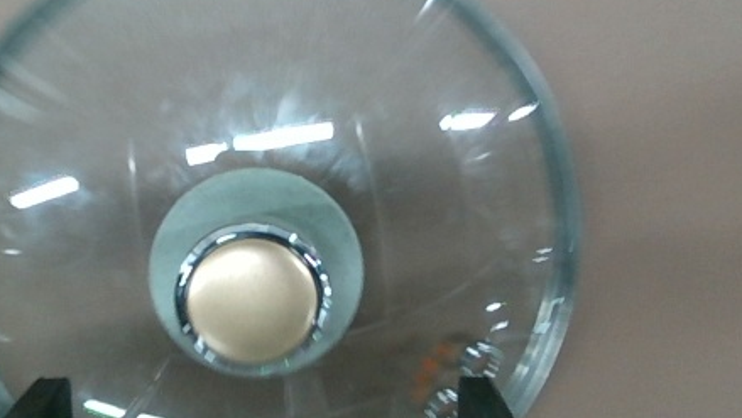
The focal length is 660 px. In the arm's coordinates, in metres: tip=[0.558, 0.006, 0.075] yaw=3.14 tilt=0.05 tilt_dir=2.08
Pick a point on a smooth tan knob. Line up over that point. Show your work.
Smooth tan knob: at (252, 293)
Going straight down, the gripper lands at: (270, 349)
Gap right in the image ≈ -0.005 m
Gap up in the image ≈ 0.017 m
Image right, in the arm's axes = (cos(yaw), sin(yaw)) = (cos(3.14), sin(3.14)) = (-1.000, 0.002)
Image up, in the arm's axes = (-sin(yaw), cos(yaw)) = (-0.002, -1.000)
Move = gap right × image right + gap up × image up = -0.005 × (-1.000, 0.002) + 0.017 × (-0.002, -1.000) = (0.005, -0.017) m
Target = tip + move = (0.558, 0.006) + (0.005, -0.017) = (0.563, -0.011) m
Length of the move = √(0.005² + (-0.017)²) = 0.018 m
Lined up already (within 0.02 m)? 0.018 < 0.02, so yes
